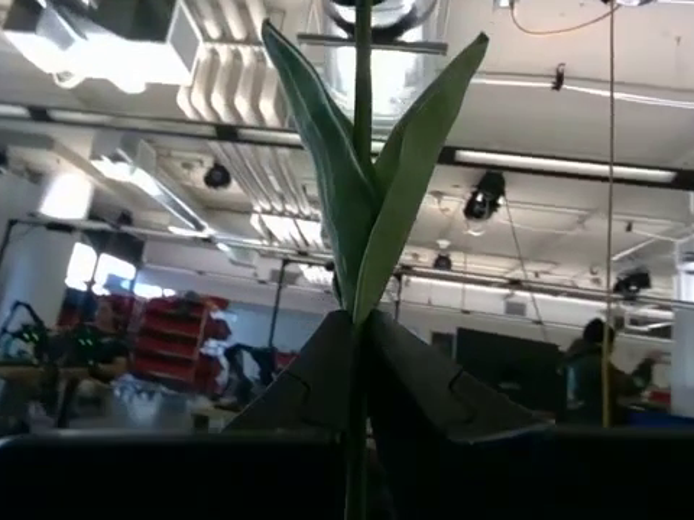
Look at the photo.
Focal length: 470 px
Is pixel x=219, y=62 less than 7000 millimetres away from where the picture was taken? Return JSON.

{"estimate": true}

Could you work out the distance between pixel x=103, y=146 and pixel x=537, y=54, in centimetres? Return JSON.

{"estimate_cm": 356.3}

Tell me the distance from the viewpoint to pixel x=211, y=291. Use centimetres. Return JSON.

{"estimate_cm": 486.1}

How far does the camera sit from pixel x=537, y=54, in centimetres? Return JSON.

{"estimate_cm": 282.9}

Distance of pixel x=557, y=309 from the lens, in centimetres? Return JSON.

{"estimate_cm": 519.1}

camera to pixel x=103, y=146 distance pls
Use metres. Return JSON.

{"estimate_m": 4.100}

